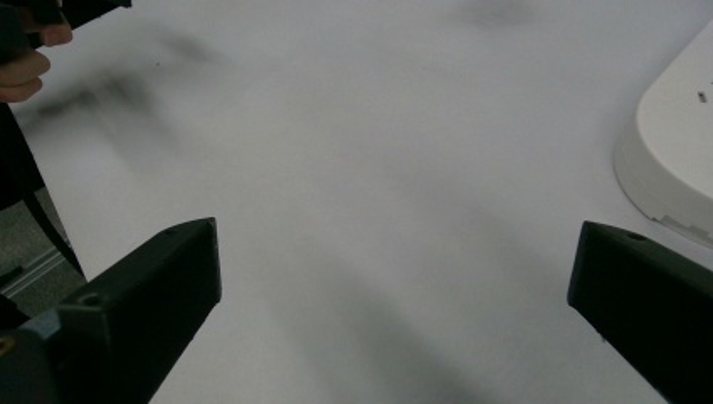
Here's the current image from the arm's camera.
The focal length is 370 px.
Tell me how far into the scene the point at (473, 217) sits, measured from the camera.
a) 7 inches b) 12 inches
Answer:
a
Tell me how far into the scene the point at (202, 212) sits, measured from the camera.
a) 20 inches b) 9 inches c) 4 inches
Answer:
b
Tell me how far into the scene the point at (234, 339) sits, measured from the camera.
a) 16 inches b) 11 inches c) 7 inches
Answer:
c
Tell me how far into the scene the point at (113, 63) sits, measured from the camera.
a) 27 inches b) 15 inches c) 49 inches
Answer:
b
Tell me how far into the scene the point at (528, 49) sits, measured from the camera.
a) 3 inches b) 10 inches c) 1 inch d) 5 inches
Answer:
b
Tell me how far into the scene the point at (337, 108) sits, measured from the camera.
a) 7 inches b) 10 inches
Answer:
b
